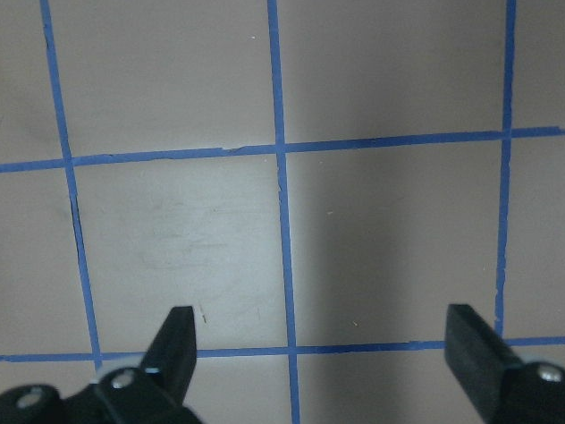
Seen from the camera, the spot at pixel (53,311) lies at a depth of 20.0in.
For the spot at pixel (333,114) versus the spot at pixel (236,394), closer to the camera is the spot at pixel (333,114).
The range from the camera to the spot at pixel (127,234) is 19.1in.
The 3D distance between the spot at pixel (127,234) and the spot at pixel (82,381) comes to 8.0in.
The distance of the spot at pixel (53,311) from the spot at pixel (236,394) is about 9.6in.
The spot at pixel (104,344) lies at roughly 20.2in from the camera.
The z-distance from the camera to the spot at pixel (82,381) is 20.6in.
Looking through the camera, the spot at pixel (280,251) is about 18.8in away.
